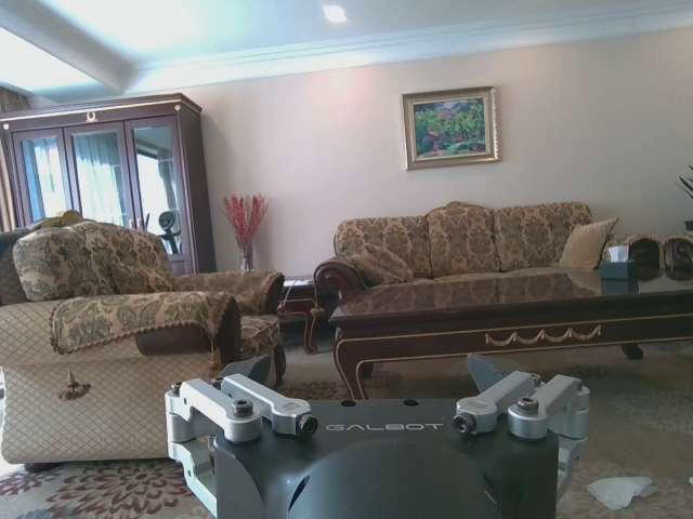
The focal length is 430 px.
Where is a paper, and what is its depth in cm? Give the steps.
Location: (619, 491)
Endpoints: (592, 494), (653, 491)
Size in the image = sqrt((653 - 592)**2 + (494 - 491)**2) = 61 px
Actual size ~ 17.1 cm
Distance = focal length * actual size / size in the image = 430 * 17.1 / 61 = 120.5 cm
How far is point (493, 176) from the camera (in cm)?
359.6
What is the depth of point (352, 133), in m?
3.647
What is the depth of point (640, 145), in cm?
349.4
